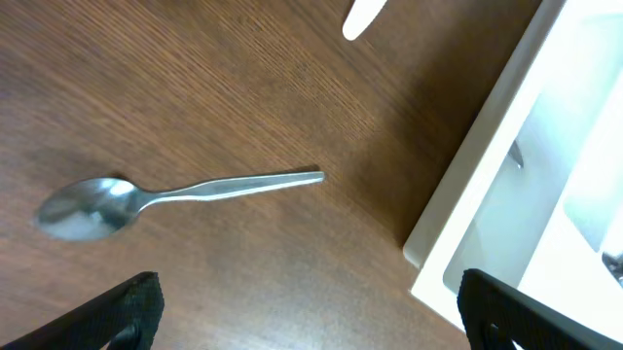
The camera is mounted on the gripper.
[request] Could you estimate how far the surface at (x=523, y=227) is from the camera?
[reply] 234mm
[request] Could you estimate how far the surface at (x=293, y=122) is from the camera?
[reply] 188mm
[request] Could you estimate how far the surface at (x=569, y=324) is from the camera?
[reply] 61mm
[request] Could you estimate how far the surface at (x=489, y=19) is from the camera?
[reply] 255mm
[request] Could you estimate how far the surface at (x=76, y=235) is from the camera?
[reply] 144mm
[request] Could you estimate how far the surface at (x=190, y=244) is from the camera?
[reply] 168mm
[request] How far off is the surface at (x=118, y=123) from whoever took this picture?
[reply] 150mm
